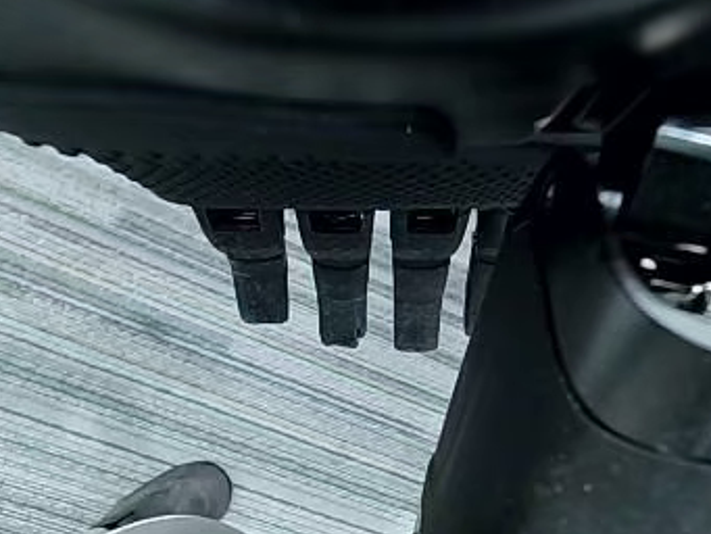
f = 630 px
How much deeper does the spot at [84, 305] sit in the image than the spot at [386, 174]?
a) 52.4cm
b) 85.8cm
a

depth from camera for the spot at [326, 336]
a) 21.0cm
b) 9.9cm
a

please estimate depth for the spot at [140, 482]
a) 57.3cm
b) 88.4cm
a

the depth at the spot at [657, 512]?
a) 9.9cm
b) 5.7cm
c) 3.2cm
b

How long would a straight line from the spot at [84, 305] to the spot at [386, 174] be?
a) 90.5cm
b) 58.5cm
b

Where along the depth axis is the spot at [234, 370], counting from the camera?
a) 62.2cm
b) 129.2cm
a

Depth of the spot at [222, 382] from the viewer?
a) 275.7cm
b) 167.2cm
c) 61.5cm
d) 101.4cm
c

